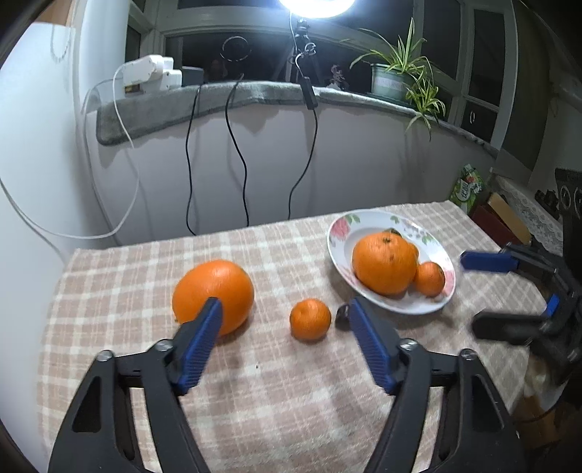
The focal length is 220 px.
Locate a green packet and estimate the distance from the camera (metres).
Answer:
(467, 187), 0.670 metres

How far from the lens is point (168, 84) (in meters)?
0.28

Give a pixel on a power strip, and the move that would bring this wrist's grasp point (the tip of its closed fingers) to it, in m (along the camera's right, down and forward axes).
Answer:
[149, 73], offset (-0.236, -0.325, 0.116)

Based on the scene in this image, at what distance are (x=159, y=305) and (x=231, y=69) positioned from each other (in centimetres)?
115.7

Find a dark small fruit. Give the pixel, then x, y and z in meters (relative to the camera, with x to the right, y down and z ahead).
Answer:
[341,316], at (0.052, 0.071, 0.201)

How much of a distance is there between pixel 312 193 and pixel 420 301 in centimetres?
39.1

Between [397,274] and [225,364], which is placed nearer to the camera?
[225,364]

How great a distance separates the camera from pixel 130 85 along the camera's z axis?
27.6 cm

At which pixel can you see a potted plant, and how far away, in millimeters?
(391, 78), 449 millimeters

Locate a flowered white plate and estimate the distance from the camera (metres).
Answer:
[340, 251], 0.258 metres

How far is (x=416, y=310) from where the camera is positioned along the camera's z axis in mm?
188

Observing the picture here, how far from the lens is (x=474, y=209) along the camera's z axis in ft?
2.23

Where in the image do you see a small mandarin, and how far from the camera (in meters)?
[310, 319], 0.180 meters

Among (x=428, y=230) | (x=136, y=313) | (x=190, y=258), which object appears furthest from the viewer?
(x=428, y=230)

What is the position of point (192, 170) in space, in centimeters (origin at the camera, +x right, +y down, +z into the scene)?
(-18.8, -14.4, 40.5)

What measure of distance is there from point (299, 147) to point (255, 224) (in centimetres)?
21.3

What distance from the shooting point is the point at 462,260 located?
153 millimetres

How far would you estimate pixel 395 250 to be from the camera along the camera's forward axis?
205mm

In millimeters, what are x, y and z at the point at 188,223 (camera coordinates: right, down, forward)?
(-225, -41, 477)

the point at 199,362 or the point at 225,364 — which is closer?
the point at 199,362

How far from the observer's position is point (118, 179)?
1.134 feet

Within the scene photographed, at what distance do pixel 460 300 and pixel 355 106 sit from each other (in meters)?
0.43

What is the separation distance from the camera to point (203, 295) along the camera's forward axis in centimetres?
16.1
